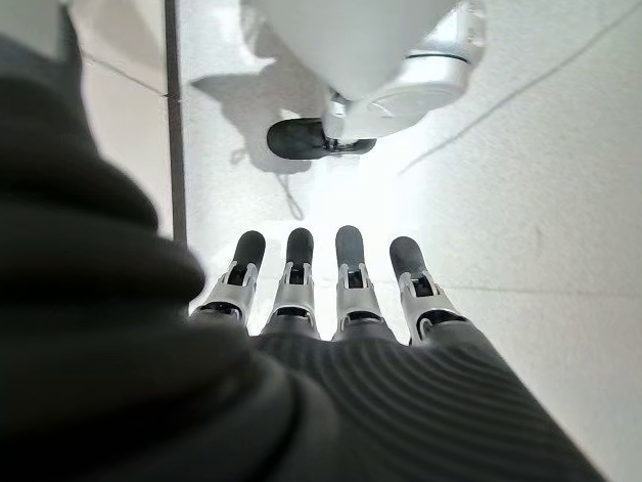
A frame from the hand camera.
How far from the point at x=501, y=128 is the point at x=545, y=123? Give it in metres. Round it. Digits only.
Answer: 0.07
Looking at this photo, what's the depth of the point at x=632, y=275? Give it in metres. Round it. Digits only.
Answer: 0.53
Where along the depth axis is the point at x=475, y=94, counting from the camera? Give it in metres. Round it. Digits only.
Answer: 0.50
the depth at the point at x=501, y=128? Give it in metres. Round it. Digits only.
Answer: 0.51
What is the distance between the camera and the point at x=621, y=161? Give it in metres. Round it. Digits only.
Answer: 0.51
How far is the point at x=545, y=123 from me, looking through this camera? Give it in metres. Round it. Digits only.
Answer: 0.51
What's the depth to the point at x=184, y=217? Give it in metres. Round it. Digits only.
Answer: 0.52
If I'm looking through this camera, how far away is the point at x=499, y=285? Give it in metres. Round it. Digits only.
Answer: 0.55
